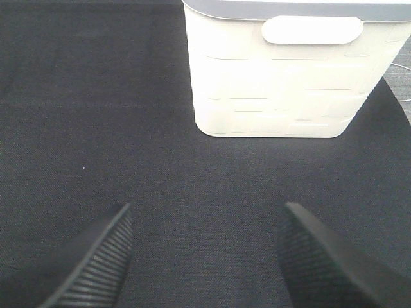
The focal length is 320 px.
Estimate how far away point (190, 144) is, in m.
0.44
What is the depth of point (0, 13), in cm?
63.0
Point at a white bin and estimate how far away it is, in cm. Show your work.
Location: (289, 77)
Edge pixels: (190, 69), (386, 69)
Span in the image = 386 - 190 = 196 px
Physical span ~ 21.3 cm
Distance from the camera = focal length * physical span / span in the image = 320 * 21.3 / 196 = 34.8 cm
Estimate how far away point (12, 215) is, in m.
0.37
